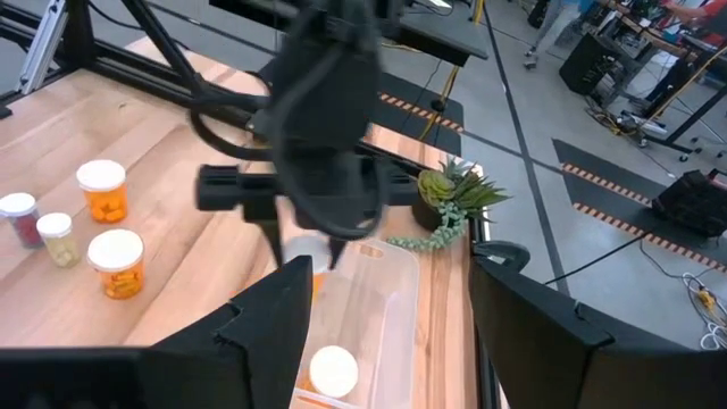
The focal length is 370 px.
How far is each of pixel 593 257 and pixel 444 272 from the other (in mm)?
2054

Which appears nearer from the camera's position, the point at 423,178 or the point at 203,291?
the point at 203,291

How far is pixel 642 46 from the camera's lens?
387.9 centimetres

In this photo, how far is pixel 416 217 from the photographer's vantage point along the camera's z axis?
61.4 cm

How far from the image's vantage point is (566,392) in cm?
6.5

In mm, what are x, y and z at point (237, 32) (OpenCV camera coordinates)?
(-951, -1357, 2848)

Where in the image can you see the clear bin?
[386, 297]

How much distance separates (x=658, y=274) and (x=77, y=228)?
2.881 meters

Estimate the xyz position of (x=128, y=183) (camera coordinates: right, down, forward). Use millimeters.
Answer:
(-311, -32, 492)

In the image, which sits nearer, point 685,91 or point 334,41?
point 334,41

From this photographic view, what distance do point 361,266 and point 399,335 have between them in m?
0.107

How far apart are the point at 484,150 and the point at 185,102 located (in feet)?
7.720

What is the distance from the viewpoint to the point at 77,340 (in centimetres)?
35.1

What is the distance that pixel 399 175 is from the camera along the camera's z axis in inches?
12.94

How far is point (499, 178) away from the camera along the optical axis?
2439mm

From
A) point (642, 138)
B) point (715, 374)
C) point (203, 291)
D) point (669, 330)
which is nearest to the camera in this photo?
point (715, 374)

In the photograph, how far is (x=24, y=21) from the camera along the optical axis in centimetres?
63.2

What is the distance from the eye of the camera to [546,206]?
239.3cm
